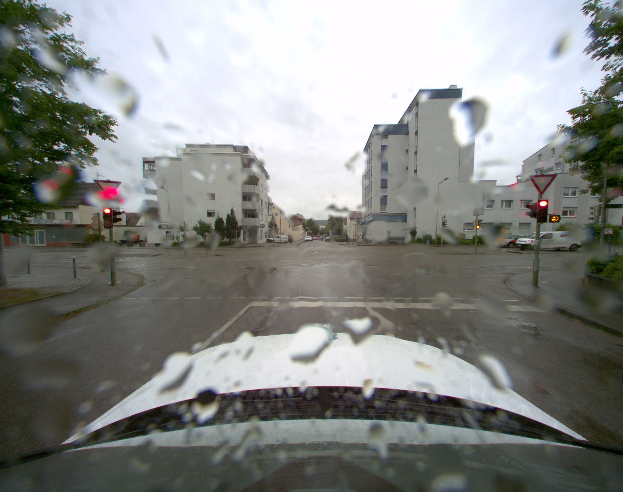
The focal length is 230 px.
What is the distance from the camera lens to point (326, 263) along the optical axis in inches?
645

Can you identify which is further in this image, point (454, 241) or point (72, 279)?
point (454, 241)

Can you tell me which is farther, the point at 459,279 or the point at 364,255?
the point at 364,255

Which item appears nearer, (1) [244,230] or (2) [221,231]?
(2) [221,231]

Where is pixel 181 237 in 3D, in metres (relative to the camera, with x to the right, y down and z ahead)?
(-21.94, -1.08, 38.00)

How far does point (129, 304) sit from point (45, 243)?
46.0m

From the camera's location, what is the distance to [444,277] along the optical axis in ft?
34.9

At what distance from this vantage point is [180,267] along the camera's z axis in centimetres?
1597

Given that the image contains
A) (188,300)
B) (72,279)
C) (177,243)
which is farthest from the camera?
(177,243)

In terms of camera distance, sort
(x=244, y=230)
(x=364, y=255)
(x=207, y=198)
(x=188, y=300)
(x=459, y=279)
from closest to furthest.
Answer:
(x=188, y=300), (x=459, y=279), (x=364, y=255), (x=207, y=198), (x=244, y=230)

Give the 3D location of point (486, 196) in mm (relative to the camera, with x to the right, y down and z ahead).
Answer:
(24719, -6830, 33784)

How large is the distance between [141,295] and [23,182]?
5193 mm

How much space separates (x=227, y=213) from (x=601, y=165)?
39.0 metres

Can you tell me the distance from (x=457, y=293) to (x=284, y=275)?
24.8 ft

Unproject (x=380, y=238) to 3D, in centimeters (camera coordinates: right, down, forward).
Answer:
(1111, -107, 3989)

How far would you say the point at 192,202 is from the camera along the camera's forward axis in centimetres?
3773

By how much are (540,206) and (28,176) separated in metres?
48.8

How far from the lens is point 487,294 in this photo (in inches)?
282

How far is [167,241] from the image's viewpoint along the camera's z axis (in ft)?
125

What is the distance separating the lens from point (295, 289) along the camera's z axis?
823 centimetres

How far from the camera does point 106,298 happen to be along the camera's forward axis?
7.27m

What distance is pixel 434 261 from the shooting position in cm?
1666

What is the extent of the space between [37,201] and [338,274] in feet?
38.4
